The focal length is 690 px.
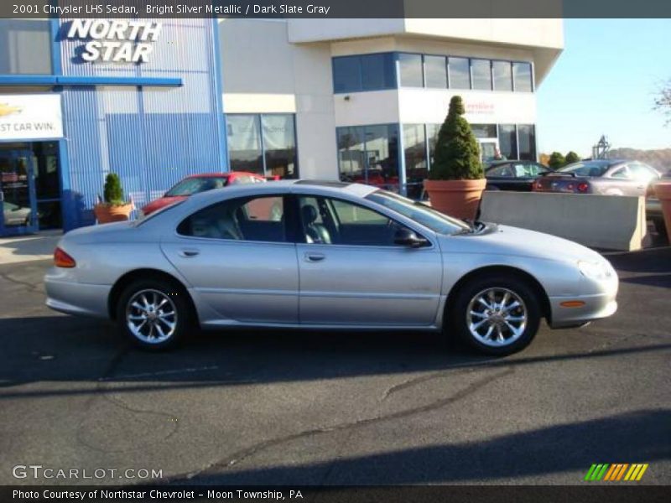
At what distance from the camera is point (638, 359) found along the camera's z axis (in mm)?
5547

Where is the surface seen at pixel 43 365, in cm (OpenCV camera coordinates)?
(-246, 96, 578)

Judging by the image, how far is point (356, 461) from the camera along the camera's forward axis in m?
3.87

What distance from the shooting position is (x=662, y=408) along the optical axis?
14.8 ft

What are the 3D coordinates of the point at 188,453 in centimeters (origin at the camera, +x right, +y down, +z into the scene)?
(-87, 119, 404)

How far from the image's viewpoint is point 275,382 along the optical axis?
5258 millimetres

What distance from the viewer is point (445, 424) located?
4.37m

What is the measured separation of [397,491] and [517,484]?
0.63 metres

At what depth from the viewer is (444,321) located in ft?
18.9

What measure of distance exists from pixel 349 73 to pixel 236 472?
21382 millimetres

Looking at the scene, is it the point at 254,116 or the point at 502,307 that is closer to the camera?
the point at 502,307

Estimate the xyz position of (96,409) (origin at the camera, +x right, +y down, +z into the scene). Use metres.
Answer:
(-1.65, 1.10, 4.76)

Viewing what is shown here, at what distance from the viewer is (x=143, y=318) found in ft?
19.7

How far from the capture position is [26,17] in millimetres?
17219

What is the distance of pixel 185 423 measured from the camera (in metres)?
4.48

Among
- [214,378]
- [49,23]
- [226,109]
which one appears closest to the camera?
[214,378]

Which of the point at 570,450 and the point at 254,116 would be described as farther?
the point at 254,116

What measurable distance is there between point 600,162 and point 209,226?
39.6ft

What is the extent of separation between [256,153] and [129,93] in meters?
5.54

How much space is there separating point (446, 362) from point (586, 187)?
10.3 m

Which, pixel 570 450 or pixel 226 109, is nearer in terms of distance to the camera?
pixel 570 450

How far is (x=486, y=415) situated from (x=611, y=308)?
199 centimetres

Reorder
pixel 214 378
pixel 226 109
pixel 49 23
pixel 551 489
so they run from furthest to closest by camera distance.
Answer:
pixel 226 109
pixel 49 23
pixel 214 378
pixel 551 489
